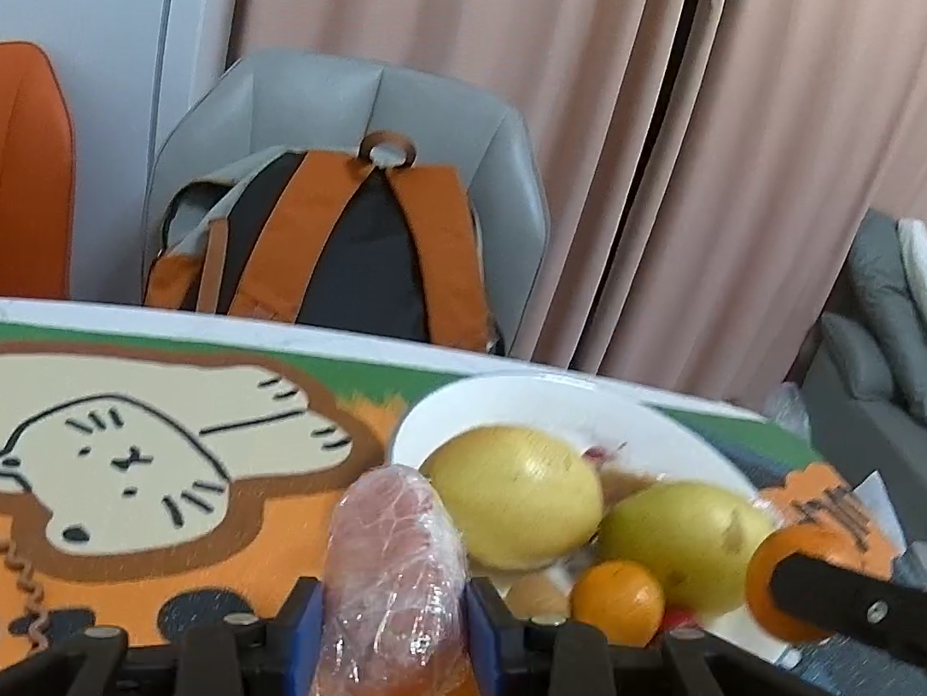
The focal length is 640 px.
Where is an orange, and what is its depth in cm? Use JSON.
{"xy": [619, 598], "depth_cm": 22.7}
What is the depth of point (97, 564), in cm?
23.4
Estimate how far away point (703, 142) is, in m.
1.299
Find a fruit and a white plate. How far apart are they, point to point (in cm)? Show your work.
Fruit: at (524, 502), depth ≈ 23.7 cm
White plate: at (585, 413), depth ≈ 34.4 cm
Offset across the image ≈ 6.9 cm
Depth offset = 34.4 − 23.7 = 10.7 cm
Total distance = √(offset across the image² + depth offset²) = √(6.9² + 10.7²) = 12.7 cm
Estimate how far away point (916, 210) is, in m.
1.529
